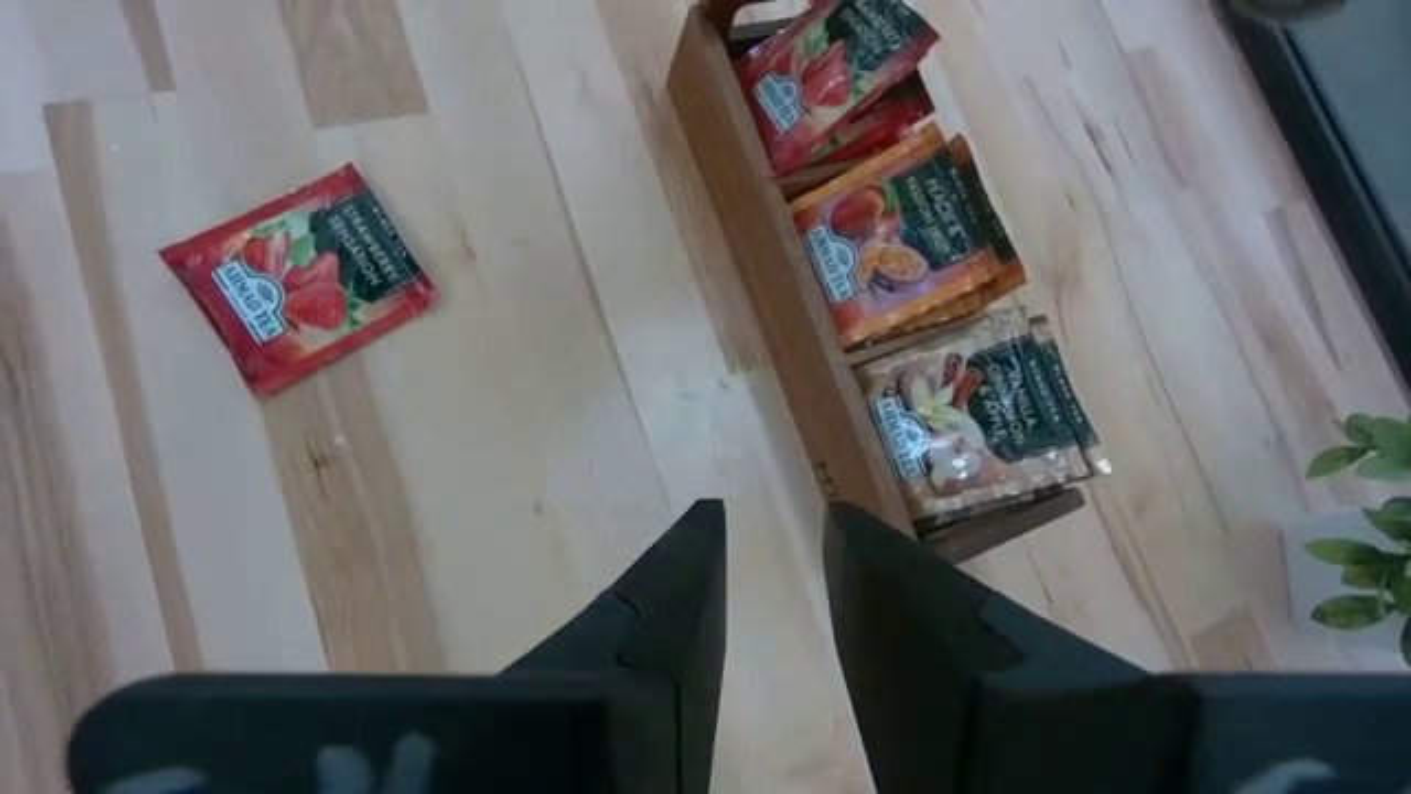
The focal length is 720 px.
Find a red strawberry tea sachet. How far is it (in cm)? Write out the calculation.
Position in the image: (305, 283)
Opposite edges: (212, 324), (394, 230)
Size in pixels = sqrt((394 - 212)^2 + (324 - 230)^2) = 205 px
True size: about 7.3 cm
Distance from the camera = focal length * true size / size in pixels = 720 * 7.3 / 205 = 25.6 cm
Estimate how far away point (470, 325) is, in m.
0.29
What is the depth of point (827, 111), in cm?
28.1
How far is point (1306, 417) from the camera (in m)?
0.40
